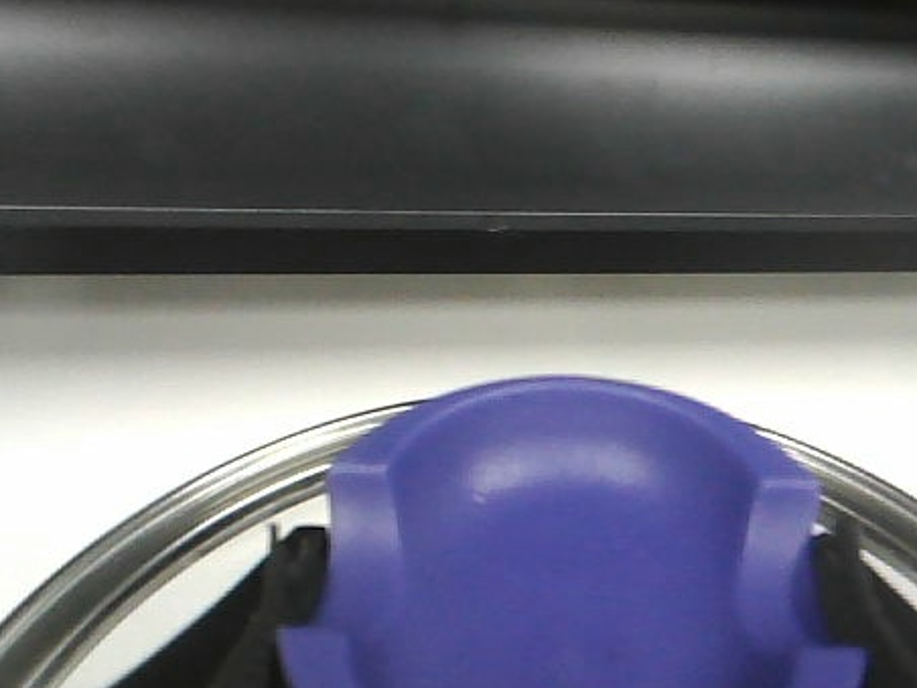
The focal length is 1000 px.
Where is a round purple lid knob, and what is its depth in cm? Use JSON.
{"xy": [560, 644], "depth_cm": 10.8}
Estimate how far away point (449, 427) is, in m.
0.12
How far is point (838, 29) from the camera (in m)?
0.40
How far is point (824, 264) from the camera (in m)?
0.38
